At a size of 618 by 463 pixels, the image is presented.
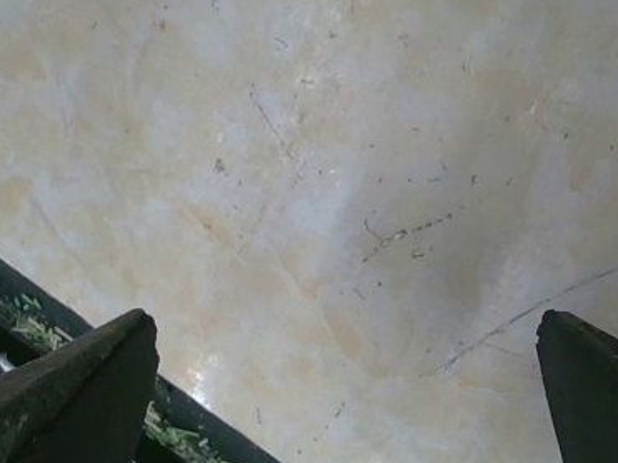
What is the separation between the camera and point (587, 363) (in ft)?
0.377

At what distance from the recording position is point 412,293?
195 mm

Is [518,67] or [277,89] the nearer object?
[518,67]

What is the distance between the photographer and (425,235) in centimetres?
19.0

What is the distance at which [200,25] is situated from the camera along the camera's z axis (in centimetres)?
21.6

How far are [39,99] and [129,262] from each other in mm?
72

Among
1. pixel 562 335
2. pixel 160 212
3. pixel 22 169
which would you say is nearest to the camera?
pixel 562 335

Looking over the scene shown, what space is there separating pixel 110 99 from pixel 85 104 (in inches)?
0.49

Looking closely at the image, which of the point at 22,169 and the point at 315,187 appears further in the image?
the point at 22,169

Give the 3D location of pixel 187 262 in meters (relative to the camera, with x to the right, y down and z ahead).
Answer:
(-0.042, 0.011, 0.235)

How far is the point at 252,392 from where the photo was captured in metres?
0.231

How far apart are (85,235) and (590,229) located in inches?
7.20

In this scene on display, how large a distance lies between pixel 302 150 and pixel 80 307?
0.391 ft

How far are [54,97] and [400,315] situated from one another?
154 mm

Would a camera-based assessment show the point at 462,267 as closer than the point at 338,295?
Yes

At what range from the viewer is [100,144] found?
24.5cm

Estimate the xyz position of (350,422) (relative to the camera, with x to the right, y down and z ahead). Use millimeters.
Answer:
(14, 63, 213)

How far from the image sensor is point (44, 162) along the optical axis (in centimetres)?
26.1

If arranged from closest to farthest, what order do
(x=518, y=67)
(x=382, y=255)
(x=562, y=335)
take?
(x=562, y=335), (x=518, y=67), (x=382, y=255)

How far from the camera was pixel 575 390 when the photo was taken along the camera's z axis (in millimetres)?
121

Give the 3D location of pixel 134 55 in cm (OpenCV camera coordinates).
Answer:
(-6.0, -6.1, 23.1)

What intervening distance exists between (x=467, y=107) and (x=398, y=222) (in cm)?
3.9

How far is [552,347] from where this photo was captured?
0.137 m
